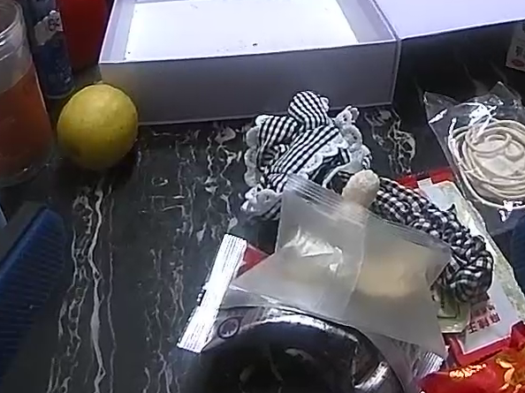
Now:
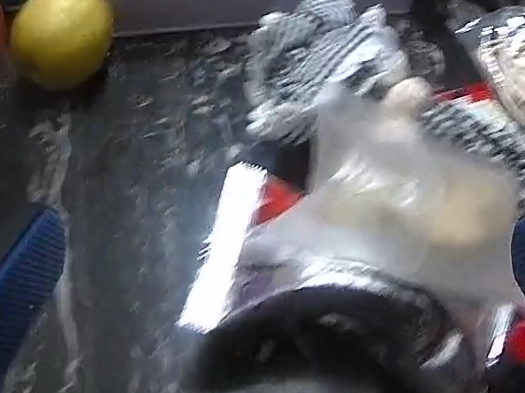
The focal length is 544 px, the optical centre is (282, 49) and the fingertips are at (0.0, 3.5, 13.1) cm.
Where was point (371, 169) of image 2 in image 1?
[310, 241]
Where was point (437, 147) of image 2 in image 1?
[379, 223]
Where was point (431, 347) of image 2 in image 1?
[362, 374]
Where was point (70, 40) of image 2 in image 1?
[104, 132]
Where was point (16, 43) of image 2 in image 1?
[60, 133]
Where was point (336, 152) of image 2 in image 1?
[290, 227]
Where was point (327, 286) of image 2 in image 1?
[281, 324]
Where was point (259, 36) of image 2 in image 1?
[252, 133]
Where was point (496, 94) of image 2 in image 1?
[457, 175]
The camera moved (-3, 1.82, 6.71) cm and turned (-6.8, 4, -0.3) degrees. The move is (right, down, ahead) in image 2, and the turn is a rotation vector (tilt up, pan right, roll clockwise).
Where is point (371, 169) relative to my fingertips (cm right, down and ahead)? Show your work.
In image 1: (310, 241)
Lens distortion: small
Corrected for the turn = (310, 241) rotated by (6.8, -4, 0.3) degrees = (271, 171)
Shift in x = 271 - 371 = -100 px
Pixels from centre = 271 - 282 = -11 px
Depth = (focal length * move right - pixels from centre * move ahead) / shift = (544 * (-3) - (-11) * 6.71) / (-100) = (-1632 - (-73.81)) / (-100) = -1558.19 / (-100) = 15.6 cm
Right of the camera = (x - centre x) * depth / focal length = (371 - 282) * 15.6 / 544 = 2.6 cm
Down from the camera = (y - centre y) * depth / focal length = (169 - 49) * 15.6 / 544 = 3.4 cm
From the fingertips = (right, down, depth) - fingertips = (2.6, 3.4, 15.6) - (0.0, 3.5, 13.1) = (2.6, -0.1, 2.5) cm
Is that point where the fingertips would close? no
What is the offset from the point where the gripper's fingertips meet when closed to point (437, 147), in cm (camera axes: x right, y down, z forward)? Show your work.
In image 1: (379, 223)
Lens distortion: small
Corrected for the turn = (379, 223) rotated by (6.8, -4, 0.3) degrees = (337, 153)
Shift in x = 337 - 437 = -100 px
Pixels from centre = 337 - 282 = 55 px
Depth = (focal length * move right - pixels from centre * move ahead) / shift = (544 * (-3) - 55 * 6.71) / (-100) = (-1632 - 369.05) / (-100) = -2001.05 / (-100) = 20.0 cm
Right of the camera: about 6.0 cm
Down from the camera: about 3.7 cm
From the fingertips = (right, down, depth) - fingertips = (6.0, 3.7, 20.0) - (0.0, 3.5, 13.1) = (6.0, 0.2, 6.9) cm
Is that point where the fingertips would close? no
